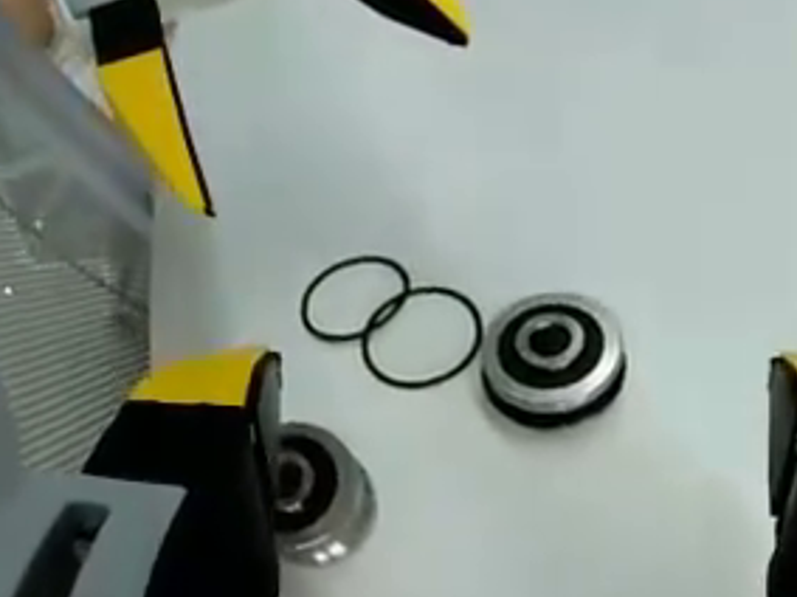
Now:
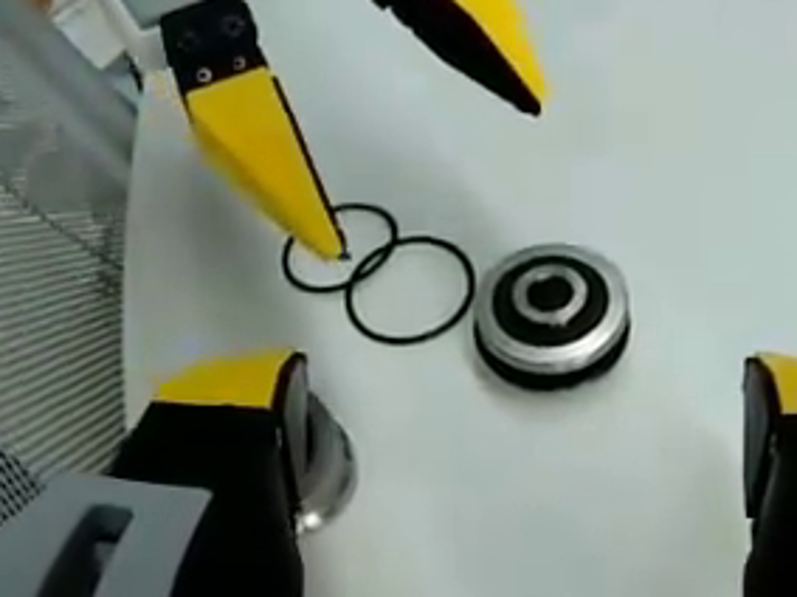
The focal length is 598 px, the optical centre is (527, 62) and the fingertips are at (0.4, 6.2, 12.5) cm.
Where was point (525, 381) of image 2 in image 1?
[529, 420]
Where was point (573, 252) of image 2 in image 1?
[571, 300]
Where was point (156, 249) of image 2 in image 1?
[179, 297]
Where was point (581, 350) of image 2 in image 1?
[580, 390]
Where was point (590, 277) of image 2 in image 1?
[586, 323]
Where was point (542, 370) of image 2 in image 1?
[544, 409]
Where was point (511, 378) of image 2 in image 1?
[516, 418]
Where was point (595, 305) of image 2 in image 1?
[592, 350]
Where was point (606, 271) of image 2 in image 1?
[602, 316]
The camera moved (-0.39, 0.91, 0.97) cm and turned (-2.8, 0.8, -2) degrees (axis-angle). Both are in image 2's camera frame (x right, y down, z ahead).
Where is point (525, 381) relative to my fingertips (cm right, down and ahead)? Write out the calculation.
Same point in image 1: (529, 420)
Lens distortion: noticeable, but triangulation still works here
With the camera's turn undone = (529, 420) rotated by (2.8, -0.8, 2) degrees = (509, 381)
Parallax in x = 509 - 525 = -16 px
Pixels from centre = 509 - 527 = -18 px
Depth = (focal length × move right - pixels from centre × move ahead) / parallax = (598 × (-0.39) - (-18) × 0.97) / (-16) = (-233.22 - (-17.46)) / (-16) = -215.76 / (-16) = 13.5 cm
Right of the camera ≈ -0.1 cm
Down from the camera ≈ 8.0 cm
Offset = (right, down, depth) - fingertips = (-0.1, 8.0, 13.5) - (0.4, 6.2, 12.5) = (-0.5, 1.8, 1.0) cm
Would the fingertips close on that exact spot? no
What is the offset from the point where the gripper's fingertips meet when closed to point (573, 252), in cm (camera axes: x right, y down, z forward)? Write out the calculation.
Same point in image 1: (571, 300)
Lens distortion: too large to triangulate
Depth by eye ≈ 15.7 cm
Right of the camera ≈ 1.2 cm
Down from the camera ≈ 5.2 cm
Offset = (right, down, depth) - fingertips = (1.2, 5.2, 15.7) - (0.4, 6.2, 12.5) = (0.8, -1.0, 3.2) cm
Would the fingertips close on that exact spot? no
